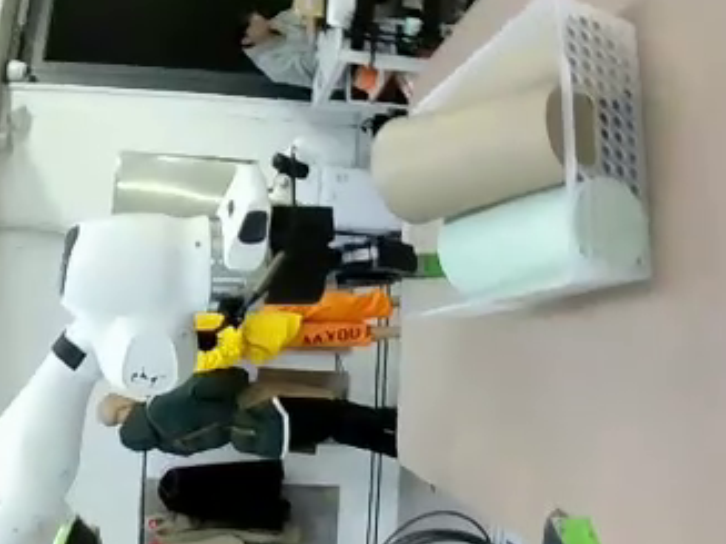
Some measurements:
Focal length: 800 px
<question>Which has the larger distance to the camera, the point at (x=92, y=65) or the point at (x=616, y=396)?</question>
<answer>point at (x=92, y=65)</answer>
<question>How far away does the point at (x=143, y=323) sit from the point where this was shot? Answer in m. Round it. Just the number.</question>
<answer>0.66</answer>
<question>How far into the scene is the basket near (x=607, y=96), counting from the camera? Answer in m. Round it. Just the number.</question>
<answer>0.52</answer>
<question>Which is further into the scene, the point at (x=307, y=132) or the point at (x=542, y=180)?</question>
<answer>point at (x=307, y=132)</answer>
